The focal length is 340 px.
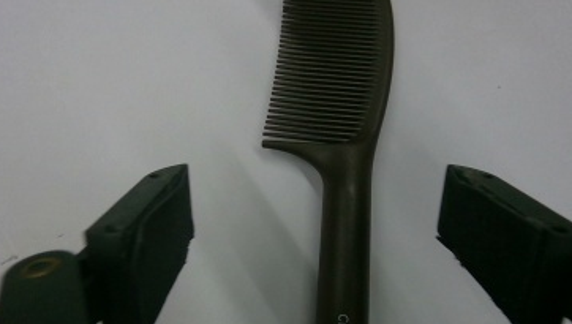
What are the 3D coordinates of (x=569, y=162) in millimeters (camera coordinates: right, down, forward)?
(126, 0, 151)

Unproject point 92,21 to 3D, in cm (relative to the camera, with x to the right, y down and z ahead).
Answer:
(-8.5, -6.2, 15.1)

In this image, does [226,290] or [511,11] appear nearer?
[226,290]

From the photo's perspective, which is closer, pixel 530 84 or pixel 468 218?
pixel 468 218

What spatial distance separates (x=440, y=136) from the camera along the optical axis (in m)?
0.150

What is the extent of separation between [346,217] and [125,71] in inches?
4.32

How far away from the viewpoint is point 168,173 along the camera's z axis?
0.293ft

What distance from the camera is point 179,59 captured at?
149mm

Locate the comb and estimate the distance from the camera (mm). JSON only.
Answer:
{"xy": [345, 133], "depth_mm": 134}

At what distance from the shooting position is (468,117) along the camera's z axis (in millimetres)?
153

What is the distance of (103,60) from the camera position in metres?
0.147

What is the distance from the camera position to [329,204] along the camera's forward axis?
0.128 metres

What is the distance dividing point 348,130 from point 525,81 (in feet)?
0.309

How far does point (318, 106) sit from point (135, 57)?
8.2cm

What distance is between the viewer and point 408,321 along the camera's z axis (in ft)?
0.430

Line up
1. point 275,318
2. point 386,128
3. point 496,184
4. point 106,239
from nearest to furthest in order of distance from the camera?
point 106,239 → point 496,184 → point 275,318 → point 386,128

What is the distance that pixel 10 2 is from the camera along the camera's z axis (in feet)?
0.492

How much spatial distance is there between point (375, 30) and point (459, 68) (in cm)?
4.5
